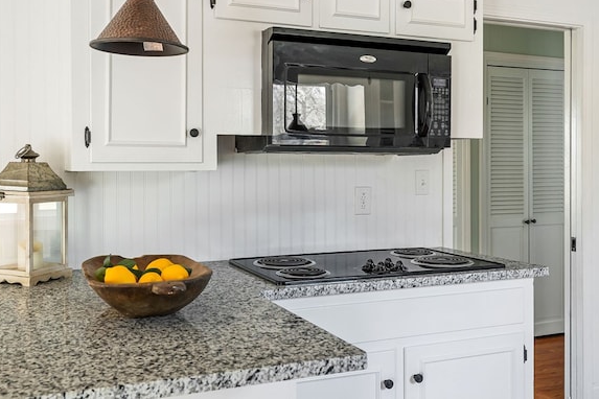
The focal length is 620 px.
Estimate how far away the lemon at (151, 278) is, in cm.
152.8
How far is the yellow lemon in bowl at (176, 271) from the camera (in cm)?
156.7
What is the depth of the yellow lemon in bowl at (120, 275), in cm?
153.7
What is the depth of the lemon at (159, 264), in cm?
174.9
